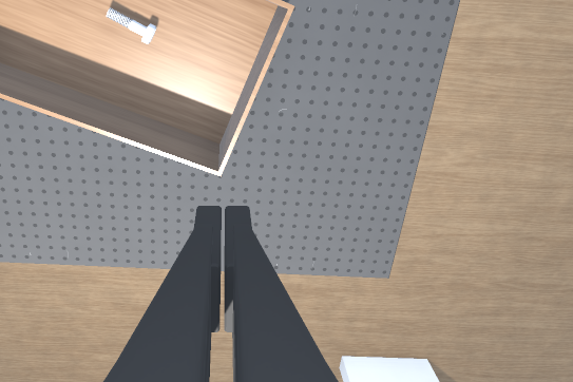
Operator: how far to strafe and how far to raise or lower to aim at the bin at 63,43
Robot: left 6.3 in, up 1.4 in
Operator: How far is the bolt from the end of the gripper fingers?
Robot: 11.9 in
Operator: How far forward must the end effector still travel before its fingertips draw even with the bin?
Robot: 11.8 in
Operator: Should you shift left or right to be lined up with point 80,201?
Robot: left
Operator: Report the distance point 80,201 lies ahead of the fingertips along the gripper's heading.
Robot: 12.3 in
